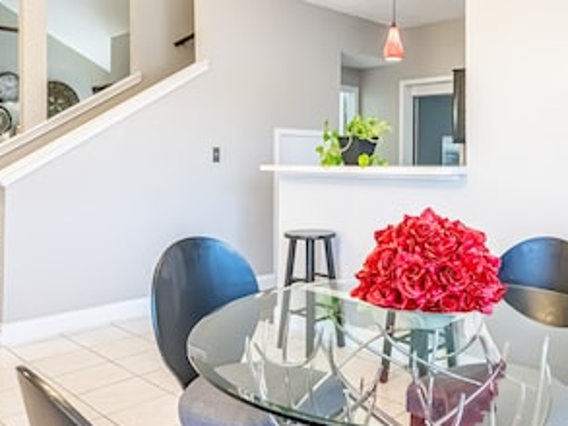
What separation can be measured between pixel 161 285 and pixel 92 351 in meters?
1.84

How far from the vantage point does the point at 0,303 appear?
12.0 feet

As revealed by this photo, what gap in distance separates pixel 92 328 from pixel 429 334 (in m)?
2.81

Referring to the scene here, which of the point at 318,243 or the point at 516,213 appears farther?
the point at 318,243

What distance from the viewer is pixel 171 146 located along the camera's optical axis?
4.26 meters

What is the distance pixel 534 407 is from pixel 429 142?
17.1 ft

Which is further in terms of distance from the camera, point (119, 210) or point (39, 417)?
point (119, 210)

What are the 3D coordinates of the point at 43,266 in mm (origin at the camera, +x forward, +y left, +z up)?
(3764, 1505, -320)

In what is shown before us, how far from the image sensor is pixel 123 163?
159 inches

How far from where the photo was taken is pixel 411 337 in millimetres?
1733

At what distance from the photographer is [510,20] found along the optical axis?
2377 millimetres

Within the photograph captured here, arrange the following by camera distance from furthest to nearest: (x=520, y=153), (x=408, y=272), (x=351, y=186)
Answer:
1. (x=351, y=186)
2. (x=520, y=153)
3. (x=408, y=272)

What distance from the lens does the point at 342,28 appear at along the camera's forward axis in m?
5.29

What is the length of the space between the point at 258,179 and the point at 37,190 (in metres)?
1.76

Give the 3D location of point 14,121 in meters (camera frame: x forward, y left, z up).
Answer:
(9.40, 4.30, 1.54)

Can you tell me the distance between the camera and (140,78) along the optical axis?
530 cm

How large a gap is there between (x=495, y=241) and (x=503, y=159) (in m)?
0.40

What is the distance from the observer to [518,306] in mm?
1823

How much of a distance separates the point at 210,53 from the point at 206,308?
288 centimetres

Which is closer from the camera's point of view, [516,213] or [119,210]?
[516,213]

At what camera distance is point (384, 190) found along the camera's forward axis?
9.91 feet

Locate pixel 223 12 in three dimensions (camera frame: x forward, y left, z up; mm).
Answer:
(4451, 483, 1665)

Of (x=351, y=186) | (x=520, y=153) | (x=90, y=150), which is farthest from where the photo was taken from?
(x=90, y=150)
